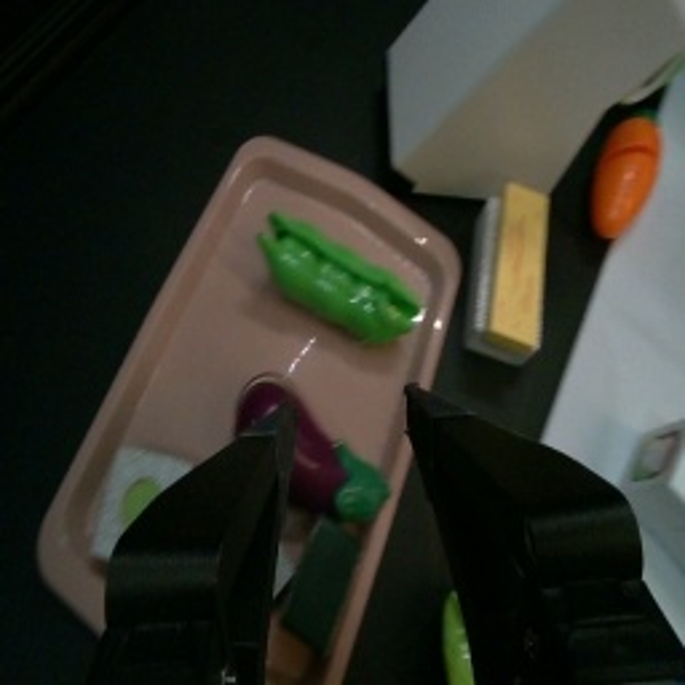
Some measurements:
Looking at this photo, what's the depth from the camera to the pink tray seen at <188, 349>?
I'd say 33.1 centimetres.
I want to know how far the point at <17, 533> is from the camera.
28.9 centimetres.
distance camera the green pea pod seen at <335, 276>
Estimated at 31.6 centimetres.
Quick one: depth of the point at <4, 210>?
Its depth is about 35.1 centimetres.
